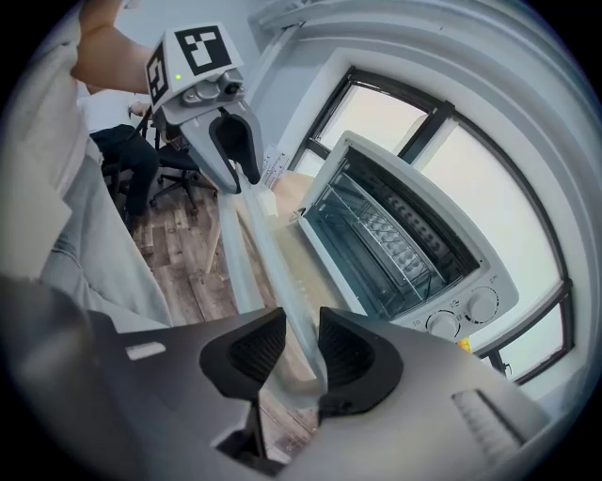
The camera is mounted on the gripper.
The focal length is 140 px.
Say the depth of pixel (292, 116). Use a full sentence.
The distance from the camera to pixel (292, 116) is 38.6 in.

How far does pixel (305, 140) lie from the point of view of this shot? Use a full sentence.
From the viewpoint of this photo, pixel (305, 140) is 48.9 in away.

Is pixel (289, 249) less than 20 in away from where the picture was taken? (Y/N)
Y

